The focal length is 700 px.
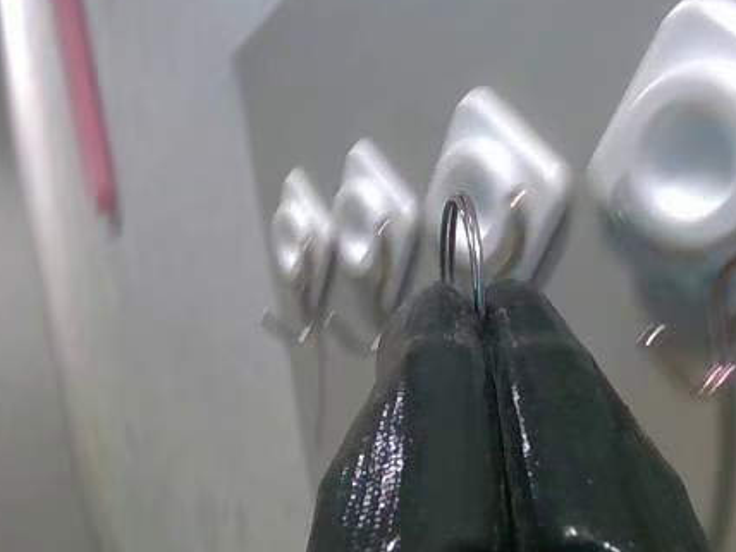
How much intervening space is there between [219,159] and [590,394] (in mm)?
319

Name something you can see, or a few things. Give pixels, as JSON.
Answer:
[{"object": "thin key ring", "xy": [463, 234]}]

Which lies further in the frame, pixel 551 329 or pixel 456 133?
pixel 456 133

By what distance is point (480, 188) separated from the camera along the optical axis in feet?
0.535

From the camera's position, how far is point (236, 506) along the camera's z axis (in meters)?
0.451

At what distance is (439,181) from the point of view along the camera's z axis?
6.96 inches

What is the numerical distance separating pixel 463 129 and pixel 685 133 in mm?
67

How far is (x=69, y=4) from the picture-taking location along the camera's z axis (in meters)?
0.654

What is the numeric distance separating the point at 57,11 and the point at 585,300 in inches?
26.51

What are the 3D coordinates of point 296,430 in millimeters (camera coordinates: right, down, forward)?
(-32, 70, 318)

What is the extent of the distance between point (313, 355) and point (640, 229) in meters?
0.179

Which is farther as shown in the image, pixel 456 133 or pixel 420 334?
pixel 456 133

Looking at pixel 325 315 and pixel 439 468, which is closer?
pixel 439 468

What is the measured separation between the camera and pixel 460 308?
0.085m

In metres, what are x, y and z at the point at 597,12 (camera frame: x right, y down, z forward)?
(0.045, -0.052, 0.133)

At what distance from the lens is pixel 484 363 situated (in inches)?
2.92

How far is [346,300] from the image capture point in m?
0.241

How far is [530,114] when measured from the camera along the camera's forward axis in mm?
156
